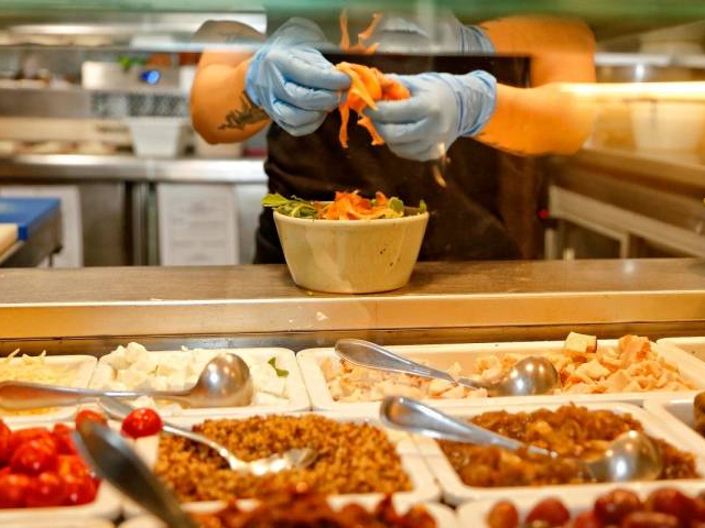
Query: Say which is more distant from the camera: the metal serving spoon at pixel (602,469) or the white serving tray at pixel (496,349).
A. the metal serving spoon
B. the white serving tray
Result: B.
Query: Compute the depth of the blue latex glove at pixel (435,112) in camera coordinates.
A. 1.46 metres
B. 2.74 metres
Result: A.
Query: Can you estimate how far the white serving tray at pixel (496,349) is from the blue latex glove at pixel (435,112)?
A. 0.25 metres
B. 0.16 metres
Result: A.
